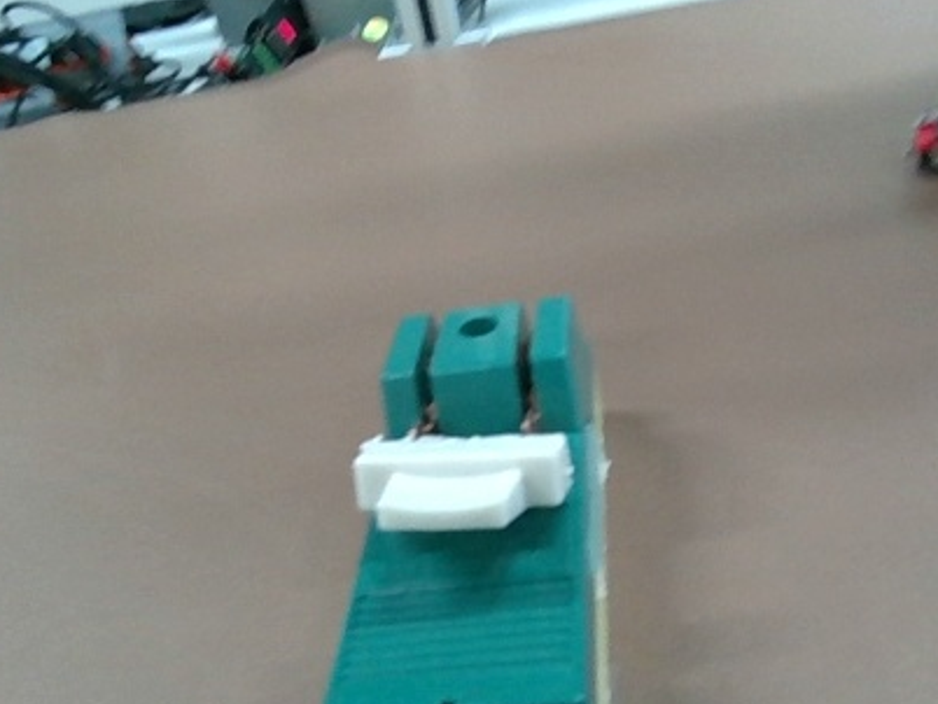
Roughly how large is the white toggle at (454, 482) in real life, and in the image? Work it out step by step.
Actual size ≈ 4.2 cm
Edge pixels: (356, 485), (570, 480)
Size in pixels = √((570 − 356)² + (485 − 480)²) = 214 px
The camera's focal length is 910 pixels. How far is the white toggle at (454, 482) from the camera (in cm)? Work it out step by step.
Depth = focal length × actual size / size in pixels = 910 × 4.2 / 214 = 17.9 cm
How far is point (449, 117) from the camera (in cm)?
51.2
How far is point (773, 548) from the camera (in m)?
0.196
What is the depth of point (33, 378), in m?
0.328
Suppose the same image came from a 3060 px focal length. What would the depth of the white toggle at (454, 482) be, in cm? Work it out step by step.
Depth = focal length × actual size / size in pixels = 3060 × 4.2 / 214 = 60.1 cm
